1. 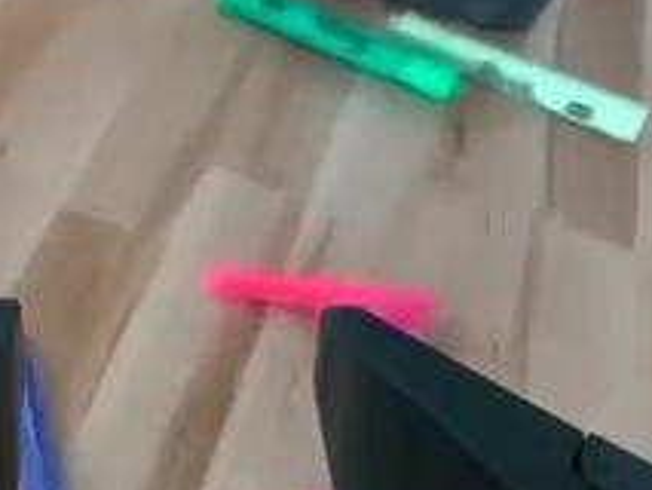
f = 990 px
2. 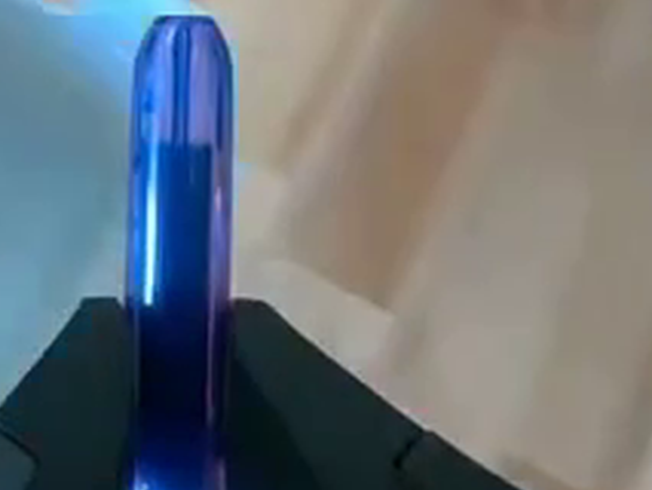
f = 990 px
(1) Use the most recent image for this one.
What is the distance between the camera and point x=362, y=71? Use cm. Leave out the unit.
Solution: 31.5
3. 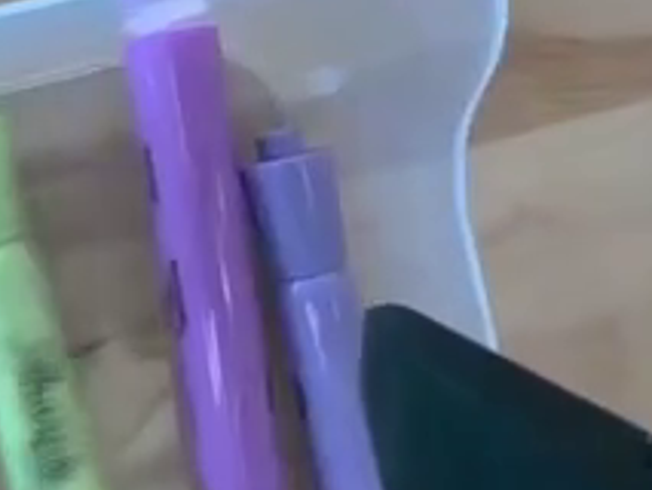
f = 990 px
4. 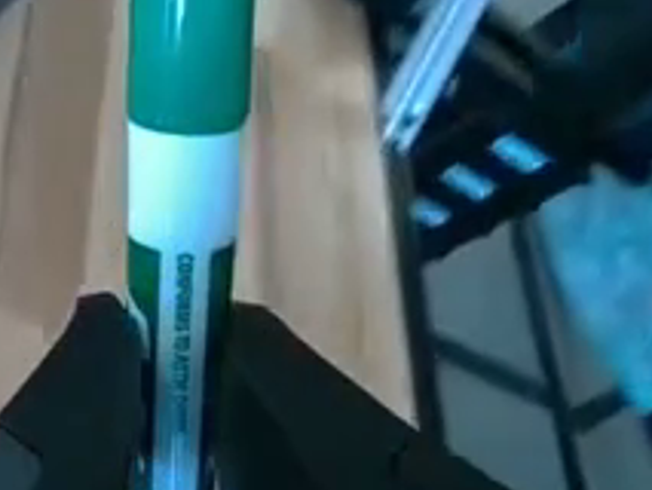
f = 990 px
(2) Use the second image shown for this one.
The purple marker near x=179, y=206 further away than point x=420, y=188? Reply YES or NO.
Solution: NO
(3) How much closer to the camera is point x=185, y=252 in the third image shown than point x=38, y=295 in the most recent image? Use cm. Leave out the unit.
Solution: 16.4
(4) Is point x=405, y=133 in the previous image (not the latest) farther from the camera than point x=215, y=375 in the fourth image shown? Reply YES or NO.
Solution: YES
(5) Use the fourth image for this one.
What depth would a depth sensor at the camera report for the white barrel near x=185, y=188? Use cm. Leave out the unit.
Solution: 9.3
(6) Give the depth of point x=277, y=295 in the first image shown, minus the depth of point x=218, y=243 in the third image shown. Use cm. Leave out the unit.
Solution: 18.4
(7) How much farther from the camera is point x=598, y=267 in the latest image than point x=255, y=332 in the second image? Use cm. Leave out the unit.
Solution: 249.2
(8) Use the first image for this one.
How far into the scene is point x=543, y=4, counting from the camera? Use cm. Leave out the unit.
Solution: 51.9
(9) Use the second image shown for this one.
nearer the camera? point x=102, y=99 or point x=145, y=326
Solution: point x=145, y=326
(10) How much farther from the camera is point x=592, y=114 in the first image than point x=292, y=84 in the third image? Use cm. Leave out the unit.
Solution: 28.2
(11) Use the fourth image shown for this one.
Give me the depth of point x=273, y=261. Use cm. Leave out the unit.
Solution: 46.1
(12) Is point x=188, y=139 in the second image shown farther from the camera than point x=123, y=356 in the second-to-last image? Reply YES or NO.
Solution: NO
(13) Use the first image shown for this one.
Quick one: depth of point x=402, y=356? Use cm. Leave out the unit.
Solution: 9.6
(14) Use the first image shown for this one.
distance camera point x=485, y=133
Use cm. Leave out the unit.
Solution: 47.4
